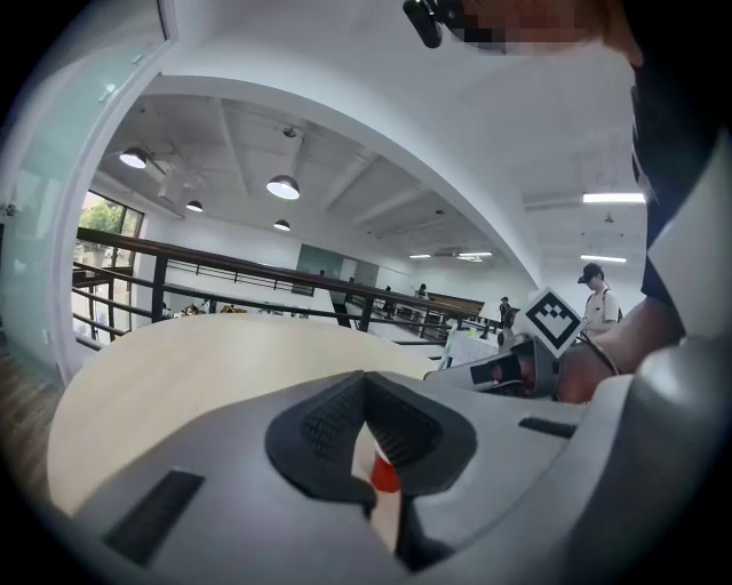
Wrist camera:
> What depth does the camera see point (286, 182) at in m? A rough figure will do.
The depth is 2.1 m.
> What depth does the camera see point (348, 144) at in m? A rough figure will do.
The depth is 2.8 m.
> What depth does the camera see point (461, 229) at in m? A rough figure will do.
The depth is 5.0 m.
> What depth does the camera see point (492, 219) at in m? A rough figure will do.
The depth is 1.9 m.
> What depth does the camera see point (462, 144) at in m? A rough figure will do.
The depth is 1.6 m.
